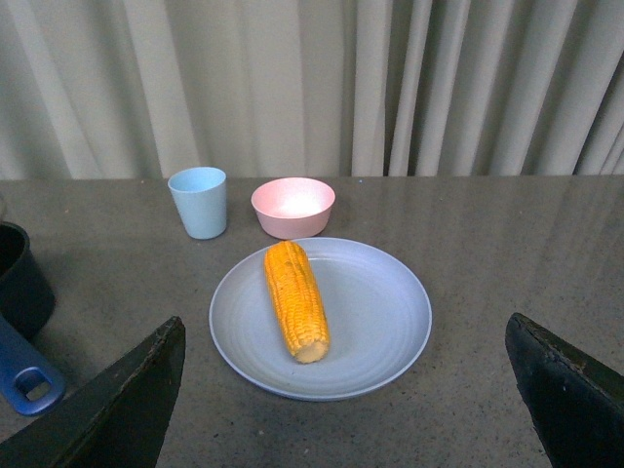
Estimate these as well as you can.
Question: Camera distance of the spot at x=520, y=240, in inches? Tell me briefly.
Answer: In camera coordinates, the spot at x=520, y=240 has a depth of 21in.

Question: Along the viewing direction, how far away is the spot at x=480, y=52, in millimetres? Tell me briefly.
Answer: The estimated depth of the spot at x=480, y=52 from the camera is 590mm.

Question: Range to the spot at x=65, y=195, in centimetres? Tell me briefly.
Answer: From the viewpoint of this photo, the spot at x=65, y=195 is 65cm away.

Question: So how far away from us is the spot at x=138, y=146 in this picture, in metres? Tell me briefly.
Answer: The spot at x=138, y=146 is at a depth of 0.71m.

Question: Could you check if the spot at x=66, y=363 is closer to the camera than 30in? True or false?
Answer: true

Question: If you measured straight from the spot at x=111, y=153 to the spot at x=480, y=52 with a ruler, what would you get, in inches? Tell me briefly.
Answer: The spot at x=111, y=153 and the spot at x=480, y=52 sit about 25in from each other.

